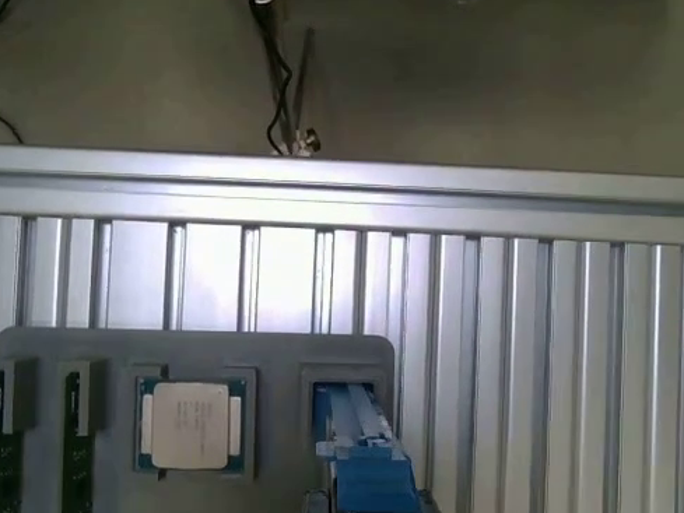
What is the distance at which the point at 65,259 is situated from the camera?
28.8cm

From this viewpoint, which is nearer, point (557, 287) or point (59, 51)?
point (557, 287)

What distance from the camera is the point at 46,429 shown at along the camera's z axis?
267 mm

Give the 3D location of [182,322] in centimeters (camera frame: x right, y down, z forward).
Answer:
(-8.4, 3.5, 28.6)

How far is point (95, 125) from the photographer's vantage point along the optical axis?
1.13 m

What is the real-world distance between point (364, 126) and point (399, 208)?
896 millimetres

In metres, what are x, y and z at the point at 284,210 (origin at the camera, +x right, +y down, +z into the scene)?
(-0.031, -0.024, 0.295)

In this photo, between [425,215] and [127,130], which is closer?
[425,215]

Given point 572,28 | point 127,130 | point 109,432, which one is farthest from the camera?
point 572,28

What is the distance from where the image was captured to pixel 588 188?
0.31 metres

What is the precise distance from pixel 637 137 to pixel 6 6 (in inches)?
52.56

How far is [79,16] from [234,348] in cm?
113.6

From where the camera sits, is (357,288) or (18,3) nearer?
(357,288)

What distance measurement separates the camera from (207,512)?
26.8 centimetres

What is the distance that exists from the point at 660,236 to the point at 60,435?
0.32 metres

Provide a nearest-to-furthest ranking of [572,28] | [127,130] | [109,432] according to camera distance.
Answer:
[109,432] → [127,130] → [572,28]

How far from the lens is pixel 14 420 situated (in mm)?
248

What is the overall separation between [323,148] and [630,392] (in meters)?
0.93

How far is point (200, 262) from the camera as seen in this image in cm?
29.0

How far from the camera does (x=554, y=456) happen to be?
0.29m

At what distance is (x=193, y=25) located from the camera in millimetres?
1162

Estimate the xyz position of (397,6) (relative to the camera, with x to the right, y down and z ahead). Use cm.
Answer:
(11.7, -52.7, 119.9)

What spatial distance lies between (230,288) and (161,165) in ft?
0.25
